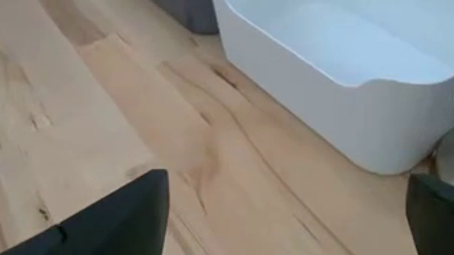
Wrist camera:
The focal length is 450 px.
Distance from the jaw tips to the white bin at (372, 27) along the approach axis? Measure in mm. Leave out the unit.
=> 284
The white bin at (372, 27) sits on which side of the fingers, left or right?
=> right
